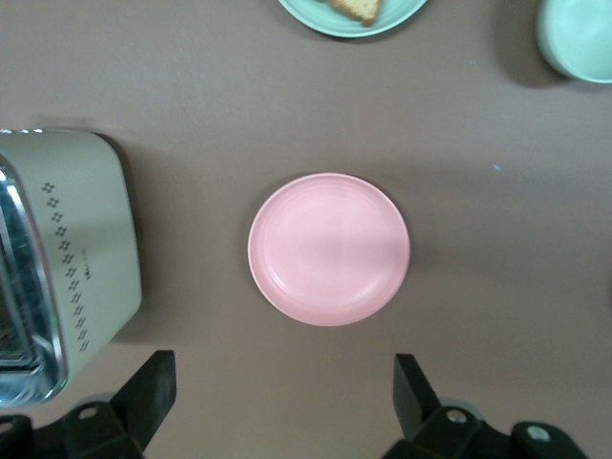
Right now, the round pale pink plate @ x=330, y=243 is 32.1 centimetres from the gripper tips.
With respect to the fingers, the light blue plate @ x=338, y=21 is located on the right.
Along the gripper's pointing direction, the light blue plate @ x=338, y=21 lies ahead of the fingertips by 25.8 centimetres.
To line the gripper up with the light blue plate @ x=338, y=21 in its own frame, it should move 4.2 centimetres to the right and 27.0 centimetres up.
